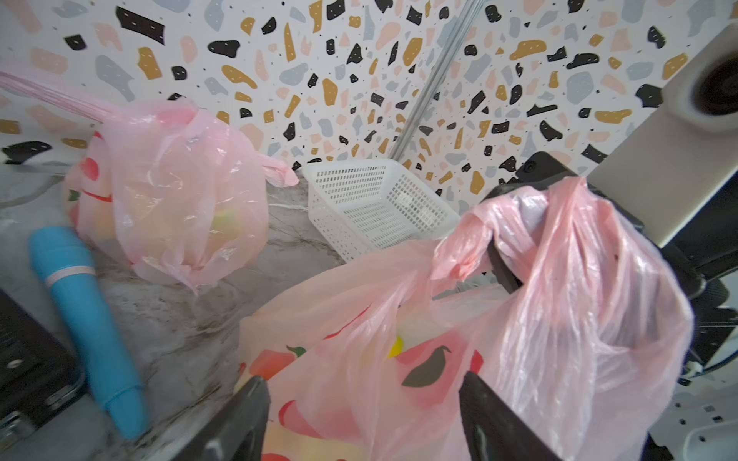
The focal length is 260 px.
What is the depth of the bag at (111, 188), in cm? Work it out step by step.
Real size ≈ 17.3 cm
Endpoints: (82, 238), (165, 101)
Size in the image = sqrt((165 - 82)^2 + (238 - 101)^2) = 160 px
Depth = focal length * real size / size in the image = 260 * 17.3 / 160 = 28.1 cm
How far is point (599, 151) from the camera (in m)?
0.574
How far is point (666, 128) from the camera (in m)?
0.124
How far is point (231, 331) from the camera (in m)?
0.334
